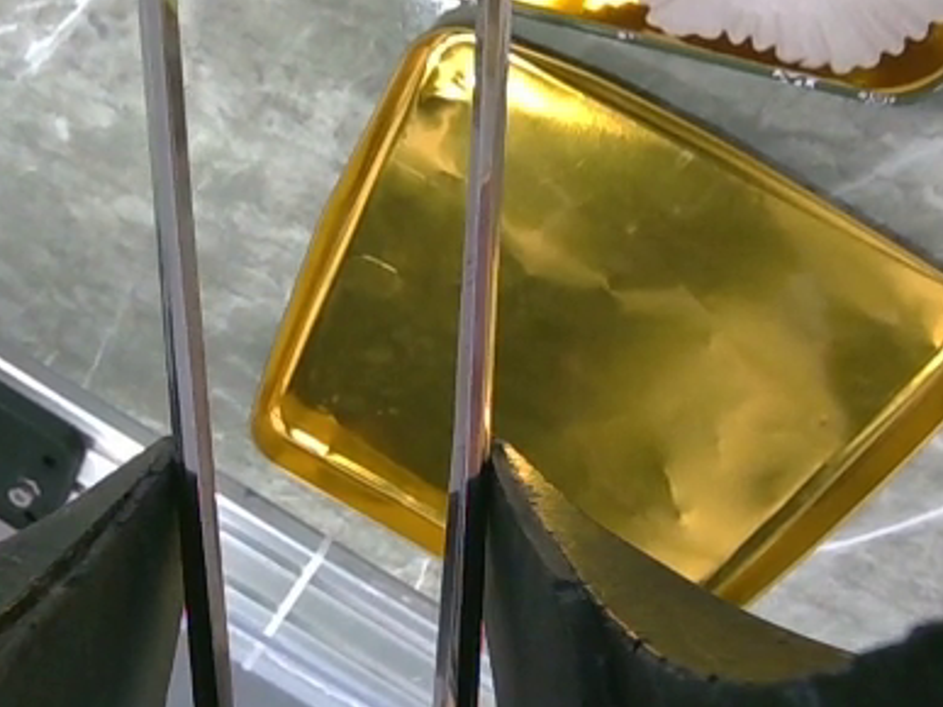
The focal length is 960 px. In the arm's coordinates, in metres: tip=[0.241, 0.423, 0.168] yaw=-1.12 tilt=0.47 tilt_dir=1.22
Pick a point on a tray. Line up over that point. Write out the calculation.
Tray: pixel (724, 359)
Spot straight below the gripper: (529, 148)
Gap right in the picture ≈ 0.062 m
Gap up in the picture ≈ -0.059 m
Picture right, in the arm's axes = (cos(yaw), sin(yaw)) = (cos(-1.12), sin(-1.12)) = (0.436, -0.900)
Picture up, in the arm's axes = (-sin(yaw), cos(yaw)) = (0.900, 0.436)
Move = gap right × picture right + gap up × picture up = 0.062 × (0.436, -0.900) + (-0.059) × (0.900, 0.436) = (-0.026, -0.082) m
New position = tip + move = (0.241, 0.423) + (-0.026, -0.082) = (0.215, 0.341) m
Distance to move = √((-0.026)² + (-0.082)²) = 0.086 m
Lined up before moving (within 0.02 m)? 0.086 ≥ 0.02, so no
